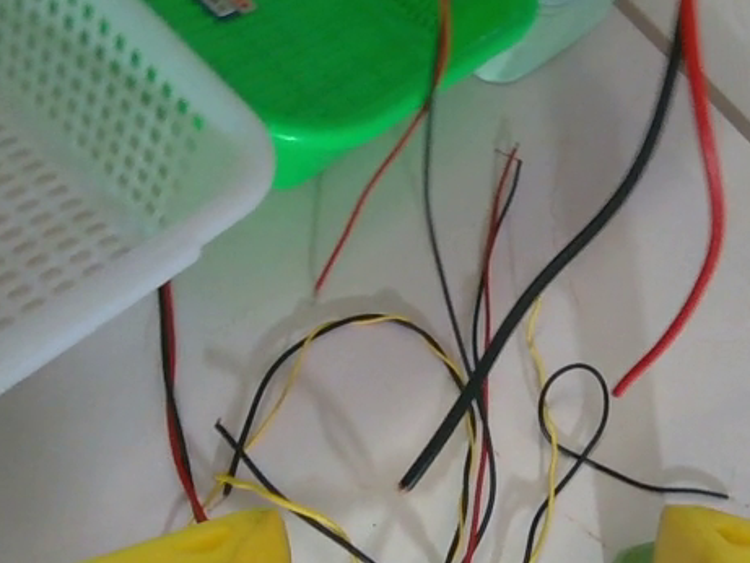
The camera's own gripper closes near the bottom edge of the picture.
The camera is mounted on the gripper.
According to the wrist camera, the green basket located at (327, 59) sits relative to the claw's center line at 0.03 metres up.
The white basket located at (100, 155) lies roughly 0.32 metres from the fingertips.
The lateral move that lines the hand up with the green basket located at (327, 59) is 0.10 metres to the left.
